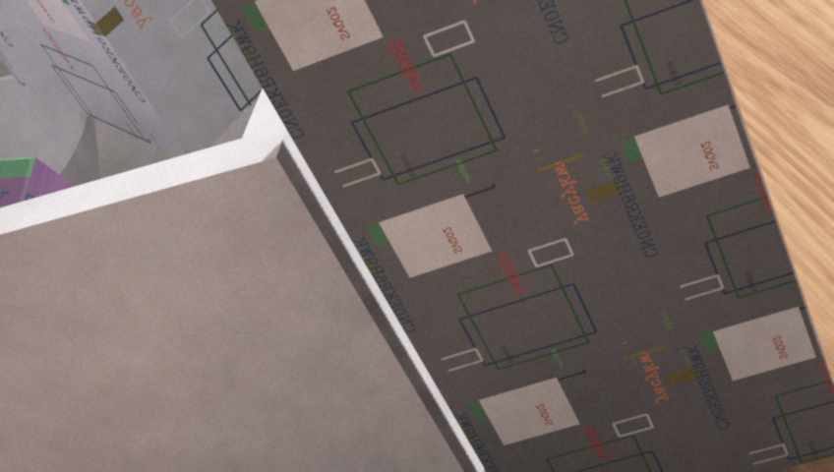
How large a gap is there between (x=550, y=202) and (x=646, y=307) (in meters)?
0.04

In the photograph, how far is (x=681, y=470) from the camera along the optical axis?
0.33m

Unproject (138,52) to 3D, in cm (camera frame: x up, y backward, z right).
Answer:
(5.8, -43.2, -8.9)

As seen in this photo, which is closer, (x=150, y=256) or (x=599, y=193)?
(x=599, y=193)

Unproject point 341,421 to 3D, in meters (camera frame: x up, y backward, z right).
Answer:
(-0.048, -0.353, -0.020)

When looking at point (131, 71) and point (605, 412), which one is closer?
point (605, 412)

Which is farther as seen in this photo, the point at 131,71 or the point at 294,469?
the point at 131,71

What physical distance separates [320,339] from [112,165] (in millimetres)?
300

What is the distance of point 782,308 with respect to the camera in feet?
0.98

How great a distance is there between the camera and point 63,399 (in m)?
0.36

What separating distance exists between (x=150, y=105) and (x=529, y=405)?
0.612 ft

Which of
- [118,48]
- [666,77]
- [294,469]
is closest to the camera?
[666,77]

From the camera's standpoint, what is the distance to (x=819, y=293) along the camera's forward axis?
371 mm

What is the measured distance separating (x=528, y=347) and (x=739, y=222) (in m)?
0.06

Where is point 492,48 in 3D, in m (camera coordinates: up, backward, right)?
(0.036, -0.261, 0.014)

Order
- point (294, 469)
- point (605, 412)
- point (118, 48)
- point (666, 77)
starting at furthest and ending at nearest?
point (118, 48), point (294, 469), point (605, 412), point (666, 77)

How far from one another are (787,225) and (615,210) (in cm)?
13.1

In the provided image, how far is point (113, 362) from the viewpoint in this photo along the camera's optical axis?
1.152ft

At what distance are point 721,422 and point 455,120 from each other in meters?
0.10

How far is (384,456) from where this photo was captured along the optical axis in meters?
0.36

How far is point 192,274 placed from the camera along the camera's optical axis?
326 millimetres

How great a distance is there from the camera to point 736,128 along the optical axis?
271mm

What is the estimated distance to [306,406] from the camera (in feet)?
1.15
